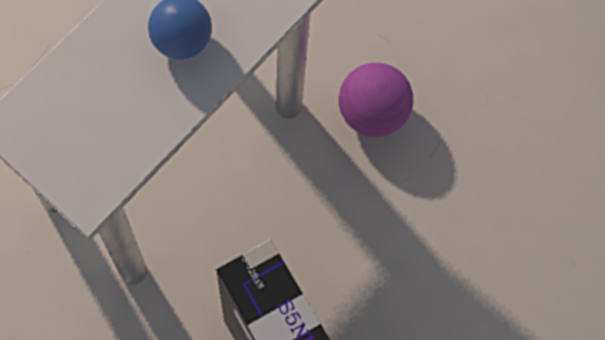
The vector from the box @ (x=280, y=336) to the spot at pixel (x=126, y=256) has a length of 5.8 in.
Measured from the camera, the spot at pixel (x=426, y=145) is 35.3 in away.
The real-world distance between the spot at pixel (x=265, y=304) and the ball @ (x=376, y=99) is approximately 8.8 in.
The ball @ (x=376, y=99) is at a depth of 33.4 in.
The distance from the camera to the spot at pixel (x=392, y=88) comes out to 33.5 in.
Comparing the spot at pixel (x=372, y=115) with the box @ (x=280, y=336), the object at greater depth is the spot at pixel (x=372, y=115).
The distance from the spot at pixel (x=392, y=88) to the spot at pixel (x=13, y=60) is 12.0 in.
From the lens, the spot at pixel (x=13, y=60) is about 35.7 in away.
